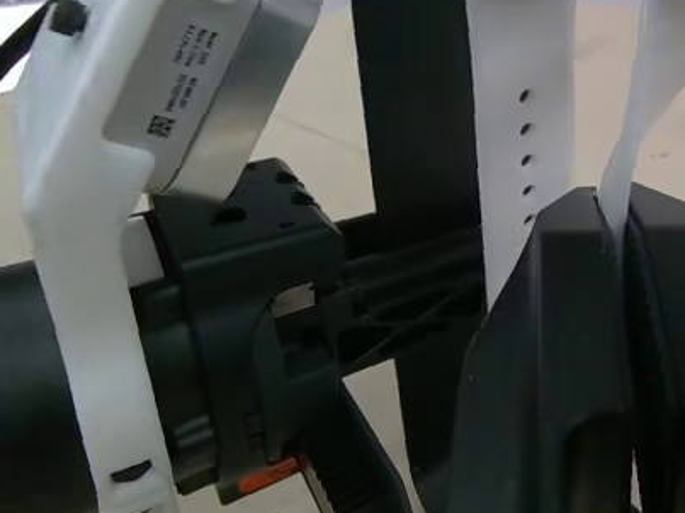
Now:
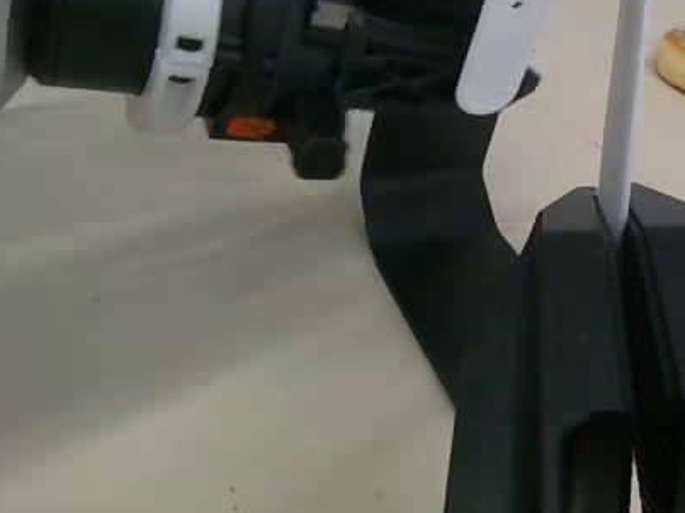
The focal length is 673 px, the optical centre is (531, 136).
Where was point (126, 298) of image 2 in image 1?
out of view
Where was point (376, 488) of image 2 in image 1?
out of view
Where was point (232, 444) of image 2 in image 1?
out of view
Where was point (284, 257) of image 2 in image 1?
out of view
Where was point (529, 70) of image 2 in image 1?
hidden
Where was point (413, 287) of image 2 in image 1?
out of view
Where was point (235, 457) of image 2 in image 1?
out of view
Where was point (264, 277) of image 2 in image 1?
out of view
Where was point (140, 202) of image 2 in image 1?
out of view
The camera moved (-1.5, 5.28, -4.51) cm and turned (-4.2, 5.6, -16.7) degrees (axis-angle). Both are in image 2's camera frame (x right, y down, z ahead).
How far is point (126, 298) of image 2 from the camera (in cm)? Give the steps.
Same point in image 1: out of view, so can't triangulate
Estimated depth ≈ 18.7 cm
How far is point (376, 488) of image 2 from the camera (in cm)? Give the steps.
Same point in image 1: out of view, so can't triangulate
Estimated depth ≈ 16.3 cm
